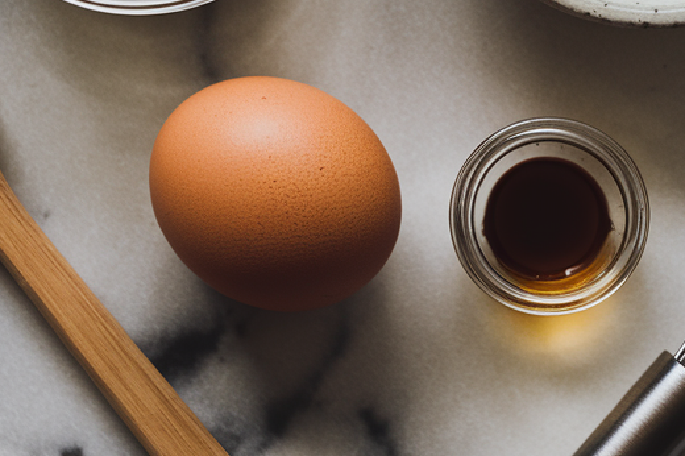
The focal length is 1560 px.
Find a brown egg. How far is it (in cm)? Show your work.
Location: (274, 193)
Opposite edges: (161, 128), (387, 257)
Size in the image = √((387 - 161)² + (257 - 128)²) = 260 px
Physical size ≈ 5.5 cm
Depth = focal length × physical size / size in the image = 1560 × 5.5 / 260 = 33.0 cm
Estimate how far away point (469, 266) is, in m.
0.36
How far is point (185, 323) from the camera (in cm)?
36.4
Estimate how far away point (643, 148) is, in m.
0.37
